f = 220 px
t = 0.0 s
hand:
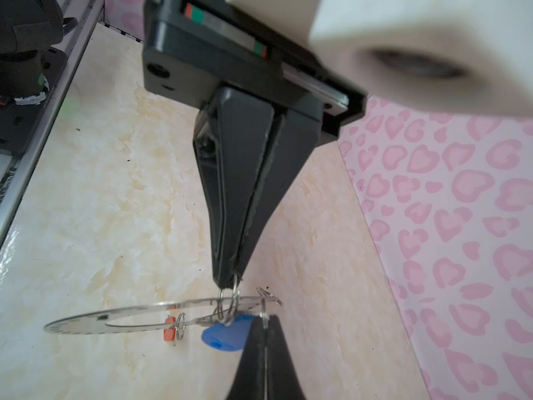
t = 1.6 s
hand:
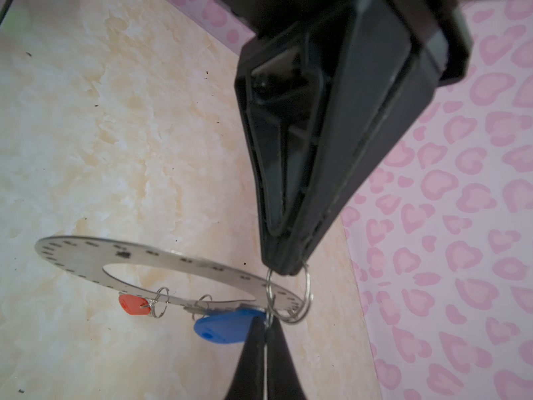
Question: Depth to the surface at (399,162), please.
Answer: About 62.0 cm

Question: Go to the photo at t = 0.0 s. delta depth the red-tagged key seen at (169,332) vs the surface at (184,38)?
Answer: About 20.5 cm

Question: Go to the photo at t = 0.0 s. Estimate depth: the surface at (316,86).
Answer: About 10.1 cm

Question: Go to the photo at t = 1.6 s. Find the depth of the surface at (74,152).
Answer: About 25.8 cm

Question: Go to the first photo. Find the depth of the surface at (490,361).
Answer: About 43.7 cm

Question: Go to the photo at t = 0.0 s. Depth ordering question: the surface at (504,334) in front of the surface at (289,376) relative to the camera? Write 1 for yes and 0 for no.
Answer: 0

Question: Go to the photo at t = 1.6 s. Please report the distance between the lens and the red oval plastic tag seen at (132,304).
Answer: About 24.5 cm

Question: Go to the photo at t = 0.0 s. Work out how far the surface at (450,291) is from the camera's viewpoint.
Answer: About 50.3 cm

